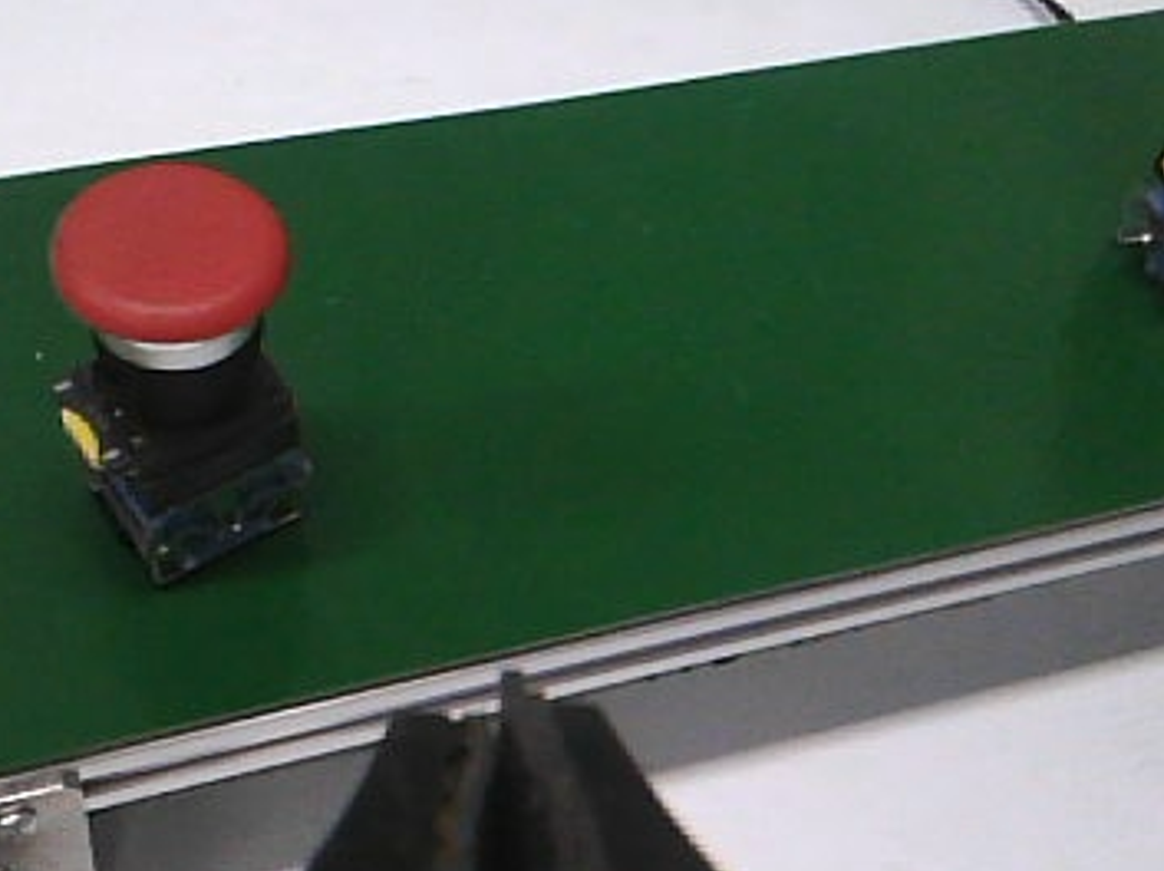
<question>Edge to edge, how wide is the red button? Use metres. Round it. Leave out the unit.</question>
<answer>0.04</answer>
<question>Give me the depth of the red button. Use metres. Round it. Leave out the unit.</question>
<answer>0.26</answer>
